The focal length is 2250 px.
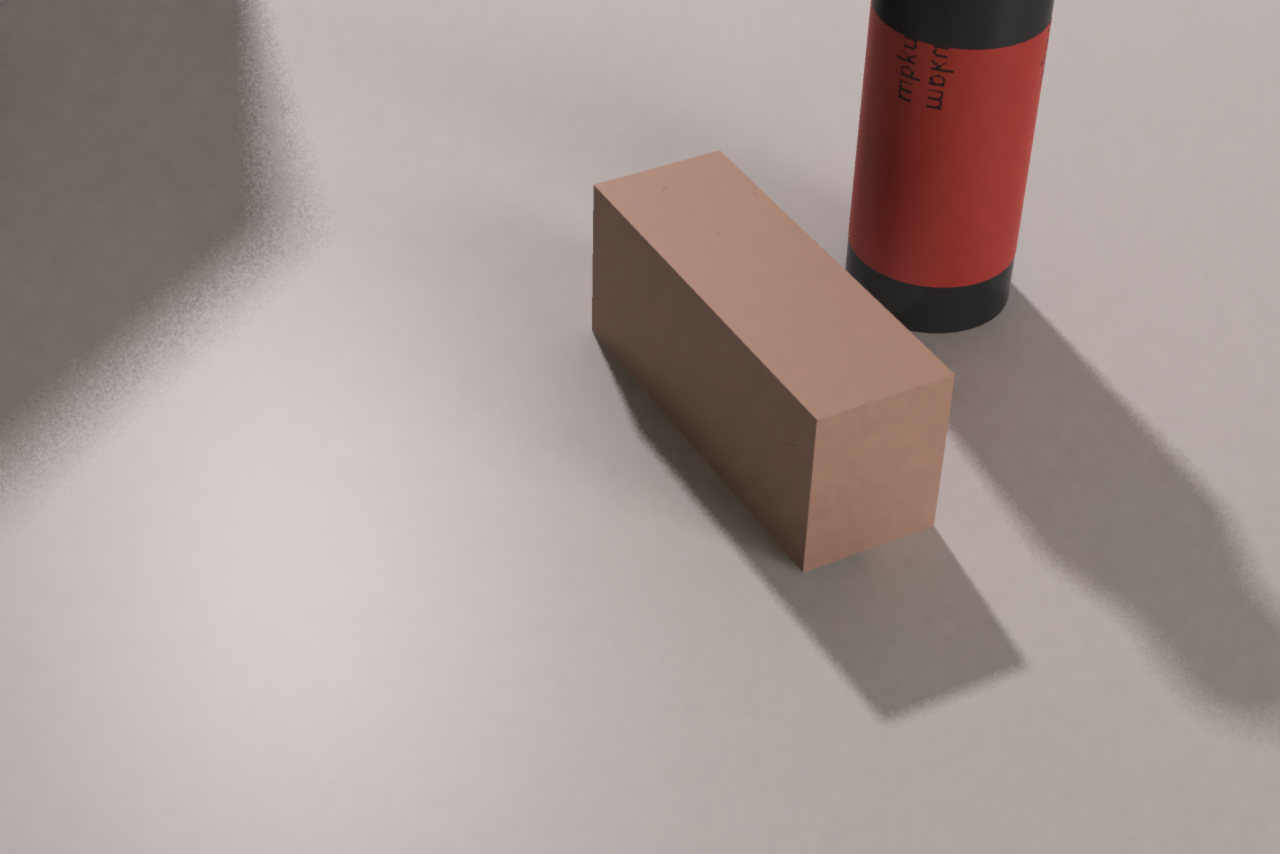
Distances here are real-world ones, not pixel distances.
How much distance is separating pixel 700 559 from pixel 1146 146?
23.3 centimetres

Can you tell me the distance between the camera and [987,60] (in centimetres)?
54.7

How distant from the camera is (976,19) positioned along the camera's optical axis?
1.770ft

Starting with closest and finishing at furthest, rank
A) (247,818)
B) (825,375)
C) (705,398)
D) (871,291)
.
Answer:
(247,818) → (825,375) → (705,398) → (871,291)

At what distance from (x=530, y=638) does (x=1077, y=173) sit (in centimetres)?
25.2

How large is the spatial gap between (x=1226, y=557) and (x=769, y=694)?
0.394ft

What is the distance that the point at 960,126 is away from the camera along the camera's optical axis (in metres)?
0.558

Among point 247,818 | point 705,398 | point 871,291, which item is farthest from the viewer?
point 871,291

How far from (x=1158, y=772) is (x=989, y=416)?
0.403 feet

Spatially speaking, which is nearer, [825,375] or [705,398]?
[825,375]

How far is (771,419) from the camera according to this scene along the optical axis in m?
0.515

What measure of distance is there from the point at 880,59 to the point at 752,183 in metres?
0.044

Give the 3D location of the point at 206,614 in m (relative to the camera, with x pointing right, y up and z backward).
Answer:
(-0.098, -0.042, -0.508)

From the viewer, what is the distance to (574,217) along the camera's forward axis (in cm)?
63.8

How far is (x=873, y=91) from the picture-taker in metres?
0.568

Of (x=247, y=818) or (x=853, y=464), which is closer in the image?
(x=247, y=818)

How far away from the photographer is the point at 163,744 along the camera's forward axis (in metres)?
0.477

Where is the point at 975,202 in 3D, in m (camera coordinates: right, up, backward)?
(0.086, 0.057, -0.573)

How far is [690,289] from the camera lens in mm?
534

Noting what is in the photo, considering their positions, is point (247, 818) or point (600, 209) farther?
point (600, 209)

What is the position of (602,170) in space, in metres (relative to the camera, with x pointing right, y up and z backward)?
(-0.011, 0.075, -0.658)

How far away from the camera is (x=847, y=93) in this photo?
0.695 metres

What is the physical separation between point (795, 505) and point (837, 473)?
14mm
